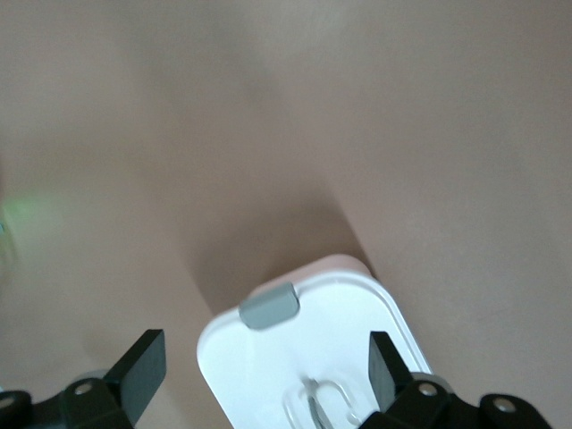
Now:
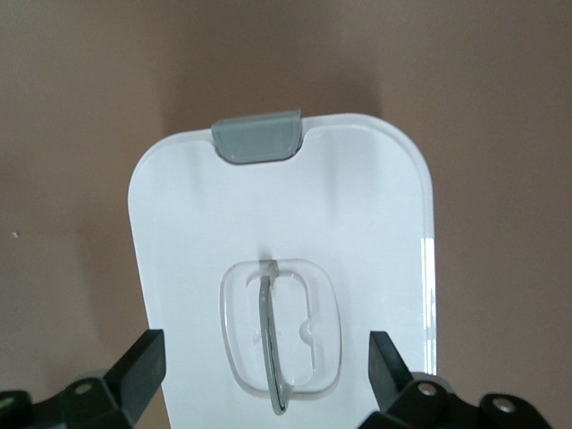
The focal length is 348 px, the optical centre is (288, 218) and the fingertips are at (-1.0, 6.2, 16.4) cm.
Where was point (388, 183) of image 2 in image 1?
[366, 312]
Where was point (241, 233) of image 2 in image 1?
[283, 369]
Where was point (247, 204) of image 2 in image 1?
[279, 351]
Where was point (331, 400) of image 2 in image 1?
out of view
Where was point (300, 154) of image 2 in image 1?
[302, 311]
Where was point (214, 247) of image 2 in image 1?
[268, 383]
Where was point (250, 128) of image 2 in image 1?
[264, 307]
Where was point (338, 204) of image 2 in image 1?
[338, 334]
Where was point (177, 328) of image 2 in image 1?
out of view
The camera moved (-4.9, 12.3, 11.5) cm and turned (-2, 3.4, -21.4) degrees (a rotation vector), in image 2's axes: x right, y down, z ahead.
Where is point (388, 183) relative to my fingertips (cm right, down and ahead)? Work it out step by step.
In image 1: (366, 312)
Lens distortion: small
Without the rotation = (366, 312) rotated by (2, -3.4, 21.4) degrees = (308, 316)
Shift in y = 316 − 183 = 133 px
Pixels from centre = 316 − 218 = 98 px
Depth = (focal length × move down − pixels from centre × move ahead) ÷ shift = (348 × 12.3 − 98 × 11.5) ÷ 133 = (4280.4 − 1127) ÷ 133 = 3153.4 ÷ 133 = 23.7 cm
Right of the camera = (x − centre x) × depth ÷ focal length = (388 − 288) × 23.7 ÷ 348 = 6.8 cm
Down from the camera = (y − centre y) × depth ÷ focal length = (183 − 218) × 23.7 ÷ 348 = -2.4 cm
Offset = (right, down, depth) − fingertips = (6.8, -2.4, 23.7) − (-1.0, 6.2, 16.4) = (7.8, -8.6, 7.3) cm
Between the fingers? no
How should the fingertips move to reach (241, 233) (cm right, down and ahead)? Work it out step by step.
In image 1: (283, 369)
Lens distortion: small
Without the rotation = (283, 369) rotated by (2, -3.4, 21.4) degrees = (211, 340)
Shift in y = 340 − 233 = 107 px
Pixels from centre = 340 − 218 = 122 px
Depth = (focal length × move down − pixels from centre × move ahead) ÷ shift = (348 × 12.3 − 122 × 11.5) ÷ 107 = (4280.4 − 1403) ÷ 107 = 2877.4 ÷ 107 = 26.9 cm
Right of the camera = (x − centre x) × depth ÷ focal length = (241 − 288) × 26.9 ÷ 348 = -3.6 cm
Down from the camera = (y − centre y) × depth ÷ focal length = (233 − 218) × 26.9 ÷ 348 = 1.2 cm
Offset = (right, down, depth) − fingertips = (-3.6, 1.2, 26.9) − (-1.0, 6.2, 16.4) = (-2.6, -5.0, 10.5) cm
Between the fingers? no
